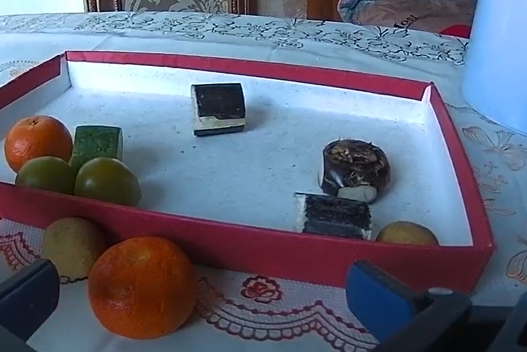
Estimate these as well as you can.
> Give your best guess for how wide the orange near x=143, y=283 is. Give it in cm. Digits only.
4.3
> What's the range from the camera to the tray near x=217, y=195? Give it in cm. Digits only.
25.9
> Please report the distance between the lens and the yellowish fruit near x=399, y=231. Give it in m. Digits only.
0.186
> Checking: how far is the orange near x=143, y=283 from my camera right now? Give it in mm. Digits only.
164
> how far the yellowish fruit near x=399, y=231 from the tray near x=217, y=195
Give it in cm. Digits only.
10.8
